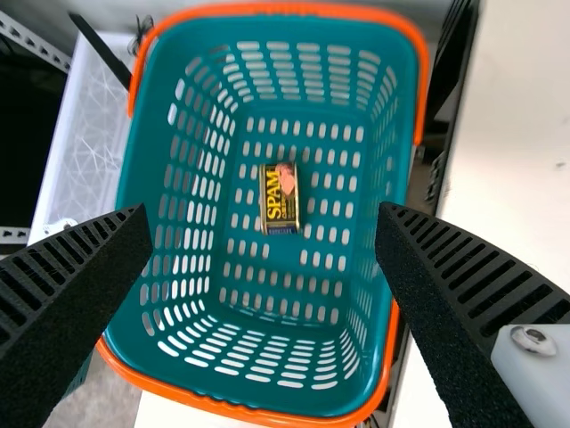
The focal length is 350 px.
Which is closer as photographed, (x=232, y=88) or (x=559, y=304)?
(x=559, y=304)

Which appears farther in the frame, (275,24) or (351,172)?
(351,172)

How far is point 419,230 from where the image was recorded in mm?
106

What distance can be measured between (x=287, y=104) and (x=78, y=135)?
0.419 m

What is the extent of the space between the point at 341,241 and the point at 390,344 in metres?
0.225

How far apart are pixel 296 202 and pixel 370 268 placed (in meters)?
0.155

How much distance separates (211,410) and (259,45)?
0.370 metres

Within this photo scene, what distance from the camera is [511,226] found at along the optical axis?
243 mm

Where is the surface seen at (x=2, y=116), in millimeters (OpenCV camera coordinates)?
(-596, -194, 724)

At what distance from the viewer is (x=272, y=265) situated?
49.5 cm

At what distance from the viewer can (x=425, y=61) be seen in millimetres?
287

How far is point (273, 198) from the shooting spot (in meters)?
0.453

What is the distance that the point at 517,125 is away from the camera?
24.7cm

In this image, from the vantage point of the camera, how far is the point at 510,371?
2.43 inches

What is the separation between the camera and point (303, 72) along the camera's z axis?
0.422 metres

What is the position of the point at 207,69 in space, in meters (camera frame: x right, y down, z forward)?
(-0.091, -0.164, 0.407)

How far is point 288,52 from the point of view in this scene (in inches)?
15.32

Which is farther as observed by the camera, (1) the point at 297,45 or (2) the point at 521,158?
(1) the point at 297,45

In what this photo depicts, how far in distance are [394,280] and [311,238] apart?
37.6cm

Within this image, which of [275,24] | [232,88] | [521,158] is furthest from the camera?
[232,88]

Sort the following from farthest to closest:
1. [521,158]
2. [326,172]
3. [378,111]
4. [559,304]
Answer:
[326,172] → [378,111] → [521,158] → [559,304]

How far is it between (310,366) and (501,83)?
309mm

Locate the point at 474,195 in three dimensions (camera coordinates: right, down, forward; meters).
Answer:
(0.137, -0.009, 0.249)
